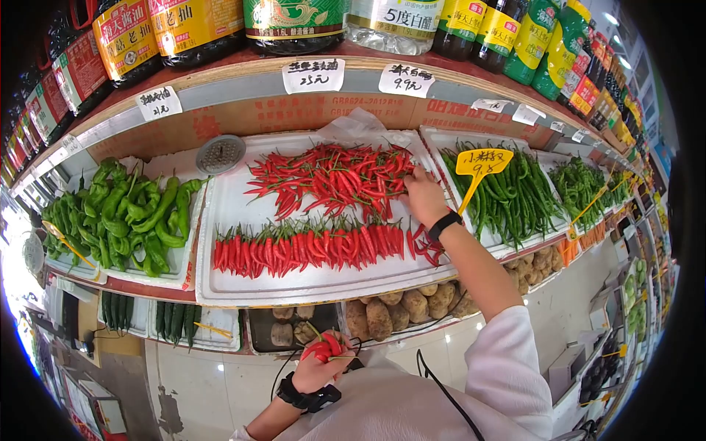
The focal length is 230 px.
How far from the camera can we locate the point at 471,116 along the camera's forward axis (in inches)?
24.64

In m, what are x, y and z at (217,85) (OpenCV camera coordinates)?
(-0.125, -0.123, 0.178)

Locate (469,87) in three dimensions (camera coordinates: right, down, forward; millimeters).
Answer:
(157, -148, 214)

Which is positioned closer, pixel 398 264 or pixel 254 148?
pixel 398 264

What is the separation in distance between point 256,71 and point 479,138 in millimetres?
793

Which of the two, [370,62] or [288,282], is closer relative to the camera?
[370,62]

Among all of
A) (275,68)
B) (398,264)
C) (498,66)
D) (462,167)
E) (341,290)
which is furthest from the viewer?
(398,264)

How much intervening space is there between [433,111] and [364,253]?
48.3 cm

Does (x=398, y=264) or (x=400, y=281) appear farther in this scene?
(x=398, y=264)

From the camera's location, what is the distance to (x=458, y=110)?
0.613 meters

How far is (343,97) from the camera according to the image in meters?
0.547

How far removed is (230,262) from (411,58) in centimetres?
44.7

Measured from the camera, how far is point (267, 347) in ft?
2.155

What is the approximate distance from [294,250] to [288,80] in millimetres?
313

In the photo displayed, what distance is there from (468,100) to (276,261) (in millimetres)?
418

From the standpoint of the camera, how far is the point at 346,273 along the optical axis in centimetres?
43.4

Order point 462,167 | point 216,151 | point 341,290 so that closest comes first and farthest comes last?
point 462,167 < point 341,290 < point 216,151

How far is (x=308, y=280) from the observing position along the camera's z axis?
420 mm

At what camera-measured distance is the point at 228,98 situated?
19.6 cm

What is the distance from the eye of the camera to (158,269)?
345 mm

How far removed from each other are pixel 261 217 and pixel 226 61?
36.6 cm

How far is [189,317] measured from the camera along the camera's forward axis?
589mm

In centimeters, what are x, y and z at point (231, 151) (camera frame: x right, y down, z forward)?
(-28.9, -14.9, 53.4)
